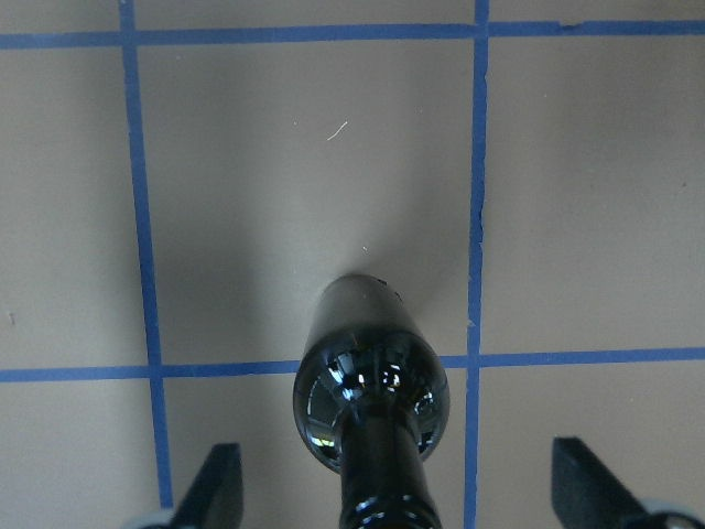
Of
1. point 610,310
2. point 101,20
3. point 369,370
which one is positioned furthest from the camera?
point 610,310

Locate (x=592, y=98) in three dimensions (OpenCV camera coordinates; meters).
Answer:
(0.165, -0.115, 0.359)

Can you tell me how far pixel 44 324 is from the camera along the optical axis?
376 mm

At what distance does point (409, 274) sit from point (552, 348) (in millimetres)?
125

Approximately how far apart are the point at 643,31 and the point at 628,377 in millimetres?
254

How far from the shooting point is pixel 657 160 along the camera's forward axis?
36.8cm

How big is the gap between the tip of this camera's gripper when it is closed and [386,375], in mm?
58

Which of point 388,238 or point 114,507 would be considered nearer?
point 388,238

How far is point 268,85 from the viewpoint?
35.2 cm

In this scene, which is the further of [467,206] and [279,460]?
[279,460]

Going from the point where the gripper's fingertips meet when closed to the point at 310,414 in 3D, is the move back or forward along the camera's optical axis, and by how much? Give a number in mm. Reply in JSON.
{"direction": "forward", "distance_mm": 63}

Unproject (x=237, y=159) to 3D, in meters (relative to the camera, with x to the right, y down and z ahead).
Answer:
(-0.086, -0.072, 0.360)

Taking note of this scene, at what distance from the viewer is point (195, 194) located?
363mm

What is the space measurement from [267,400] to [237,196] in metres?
0.156

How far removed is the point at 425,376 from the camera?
22.5cm

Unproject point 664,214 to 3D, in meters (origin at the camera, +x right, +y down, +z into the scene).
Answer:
(0.225, -0.035, 0.374)

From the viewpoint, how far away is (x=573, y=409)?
39.8 centimetres

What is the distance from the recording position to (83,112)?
0.352 m

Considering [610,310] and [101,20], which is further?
[610,310]

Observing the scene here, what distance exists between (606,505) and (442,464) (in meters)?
0.308

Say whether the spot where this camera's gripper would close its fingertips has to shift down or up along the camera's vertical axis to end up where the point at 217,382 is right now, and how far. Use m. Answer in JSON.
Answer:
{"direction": "down", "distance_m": 0.032}

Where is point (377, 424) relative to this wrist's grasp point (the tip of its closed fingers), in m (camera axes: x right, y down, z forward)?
(-0.004, 0.001, 0.032)

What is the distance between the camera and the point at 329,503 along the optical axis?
405mm

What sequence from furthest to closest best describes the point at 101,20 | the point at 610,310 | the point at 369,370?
the point at 610,310
the point at 101,20
the point at 369,370

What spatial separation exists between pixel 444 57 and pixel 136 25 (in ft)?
0.693

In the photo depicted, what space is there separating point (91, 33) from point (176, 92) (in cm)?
6.7

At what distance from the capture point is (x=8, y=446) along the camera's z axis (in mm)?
391
